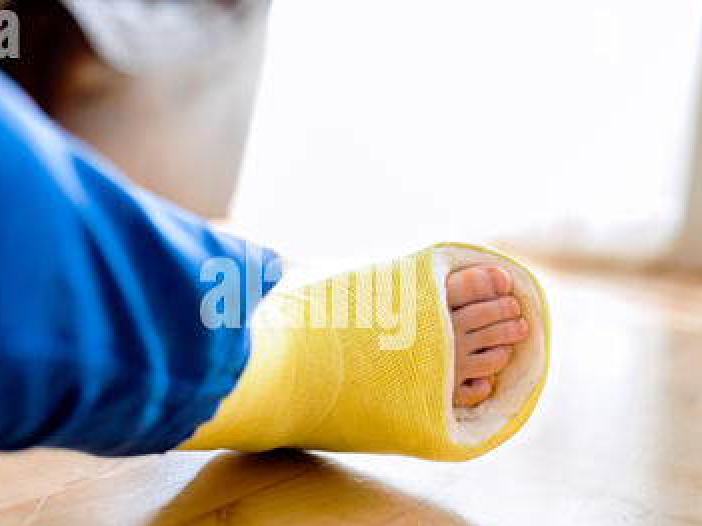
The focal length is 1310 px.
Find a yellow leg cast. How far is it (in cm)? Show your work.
Pixel: (377, 365)
Opposite edges: (185, 445), (549, 333)
Size in the image = √((549 − 185)² + (445 − 333)²) = 381 px
True size ≈ 20.0 cm
Distance = focal length × true size ÷ size in the image = 1310 × 20.0 ÷ 381 = 68.8 cm
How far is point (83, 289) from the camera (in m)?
0.50
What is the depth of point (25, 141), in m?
0.49
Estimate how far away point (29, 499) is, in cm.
63.3
